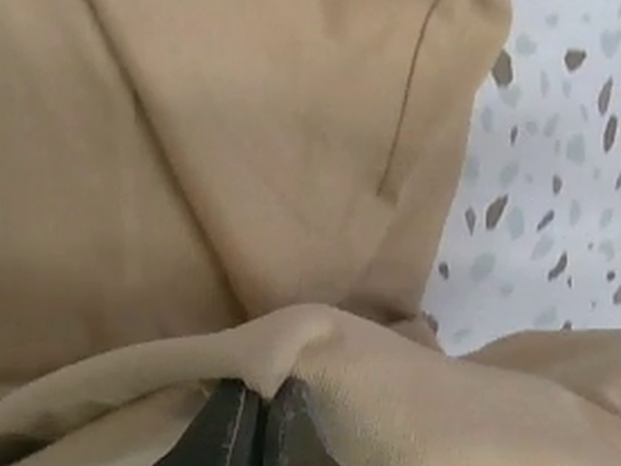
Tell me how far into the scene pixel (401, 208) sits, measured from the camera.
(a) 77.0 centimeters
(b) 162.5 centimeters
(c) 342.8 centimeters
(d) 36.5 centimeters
(d)
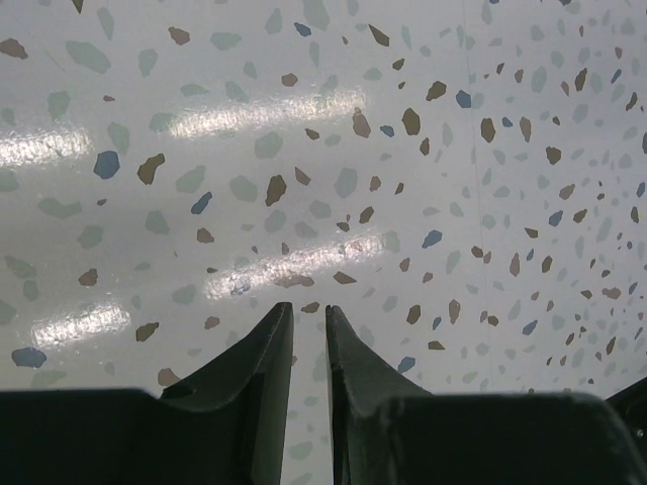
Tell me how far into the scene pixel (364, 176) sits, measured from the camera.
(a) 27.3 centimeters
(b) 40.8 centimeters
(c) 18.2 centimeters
(a)
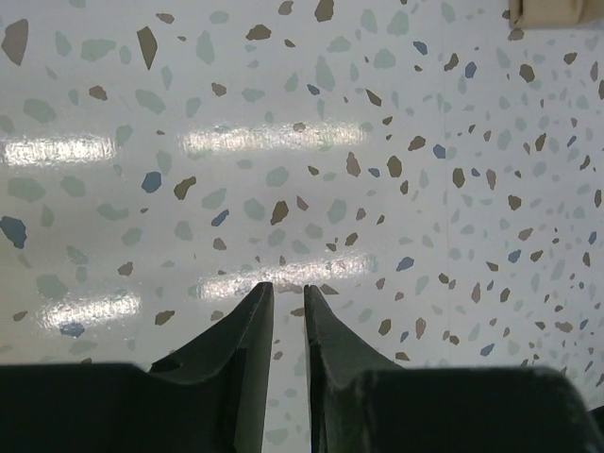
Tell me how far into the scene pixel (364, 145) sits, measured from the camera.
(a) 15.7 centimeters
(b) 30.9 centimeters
(b)
